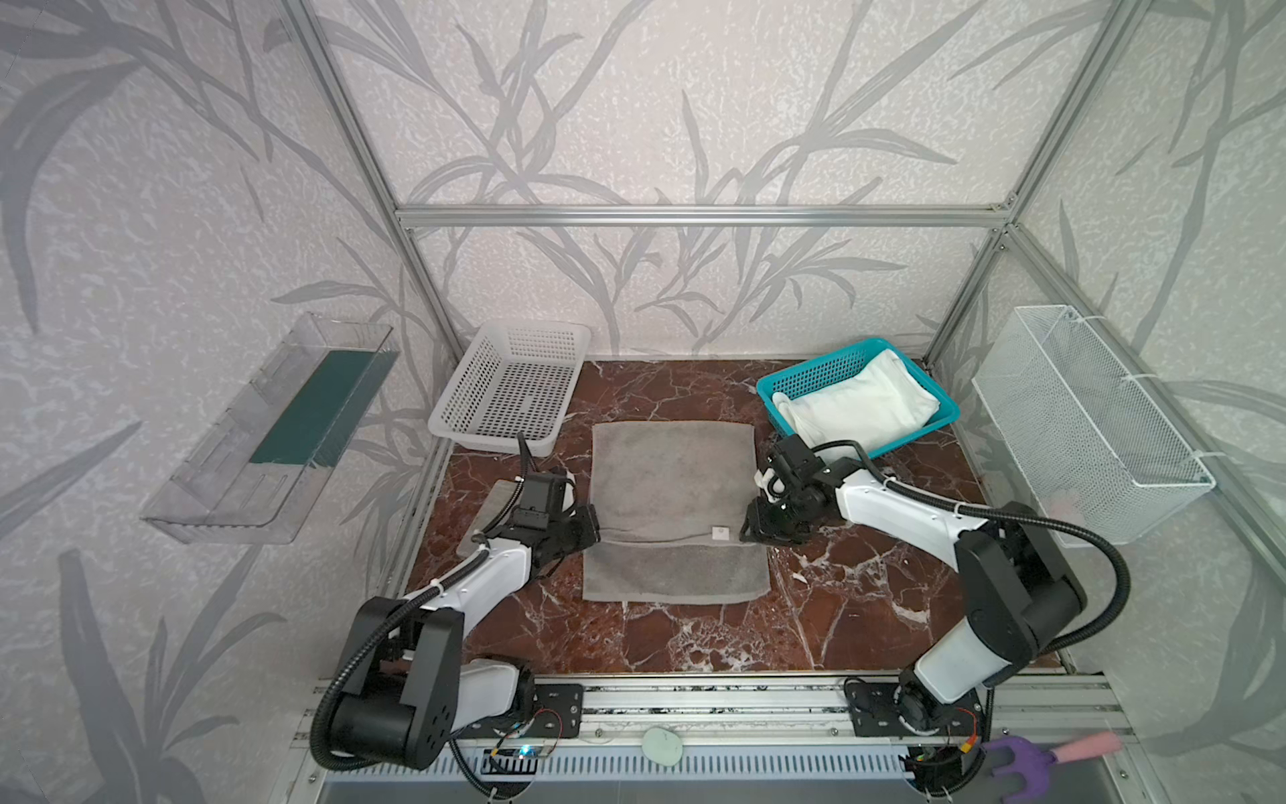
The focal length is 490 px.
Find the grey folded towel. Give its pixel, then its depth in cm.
(669, 497), 98.5 cm
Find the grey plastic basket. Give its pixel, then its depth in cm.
(516, 380), 120.4 cm
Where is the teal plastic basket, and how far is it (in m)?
(826, 369), 1.129 m
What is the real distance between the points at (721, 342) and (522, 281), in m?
0.50
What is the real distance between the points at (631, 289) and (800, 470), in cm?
61.5
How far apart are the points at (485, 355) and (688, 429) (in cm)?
51.6
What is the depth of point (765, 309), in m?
1.19
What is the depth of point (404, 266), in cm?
103.5
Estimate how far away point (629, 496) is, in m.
0.99
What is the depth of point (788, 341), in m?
1.26
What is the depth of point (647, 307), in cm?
118.1
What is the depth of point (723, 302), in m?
1.17
